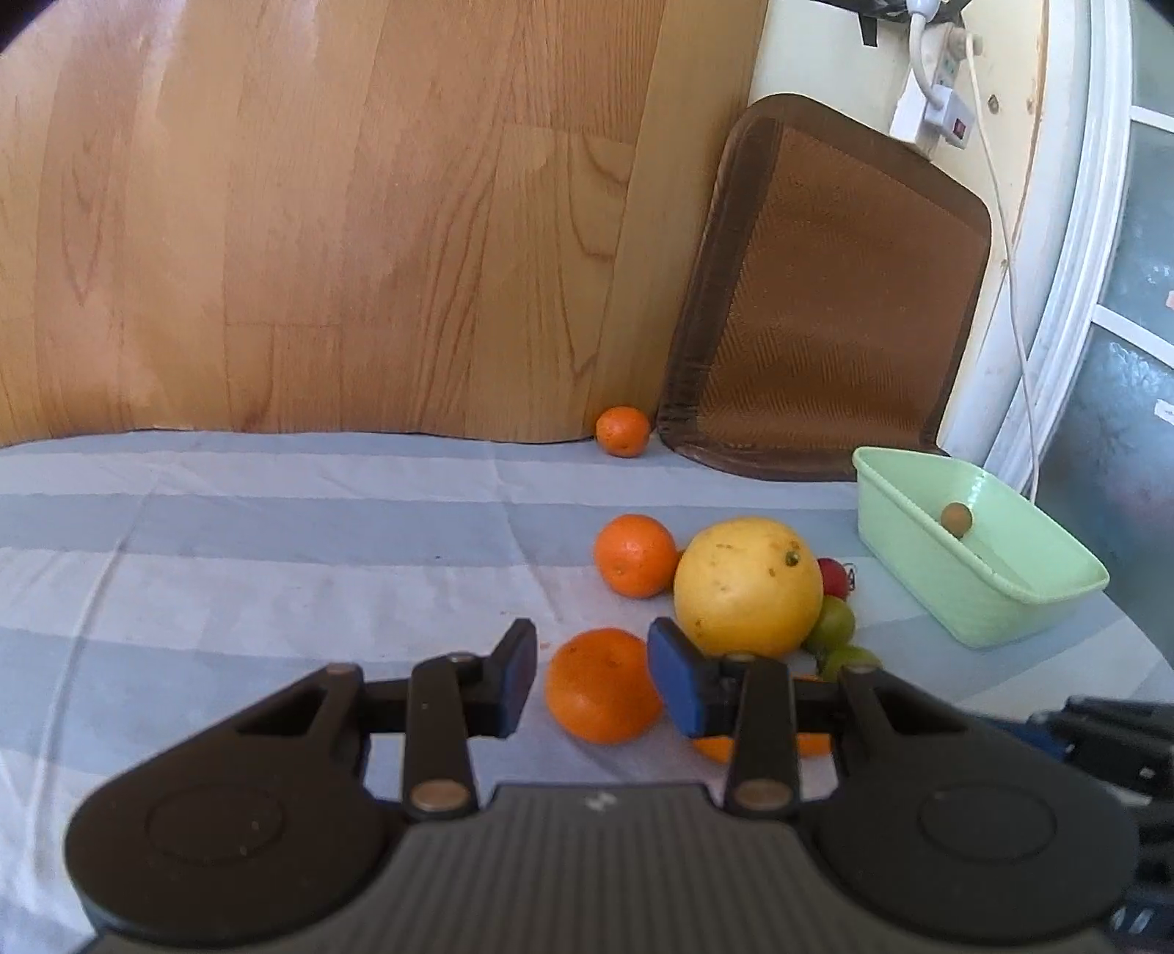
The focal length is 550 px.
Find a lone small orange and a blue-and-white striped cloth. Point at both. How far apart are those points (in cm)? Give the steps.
Lone small orange: pixel (622, 431), depth ≈ 39.2 cm
Blue-and-white striped cloth: pixel (257, 558), depth ≈ 22.2 cm
Offset in the image plane ≈ 19.4 cm
Depth offset = 39.2 - 22.2 = 17.0 cm
Total distance = sqrt(offset in the image plane^2 + depth offset^2) = sqrt(19.4^2 + 17.0^2) = 25.8 cm
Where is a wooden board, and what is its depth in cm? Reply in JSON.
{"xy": [331, 221], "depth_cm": 28.2}
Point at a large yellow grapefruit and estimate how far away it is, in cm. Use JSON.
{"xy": [747, 585], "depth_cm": 20.1}
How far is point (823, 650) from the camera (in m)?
0.225
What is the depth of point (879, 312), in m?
0.454
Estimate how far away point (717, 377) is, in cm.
44.9
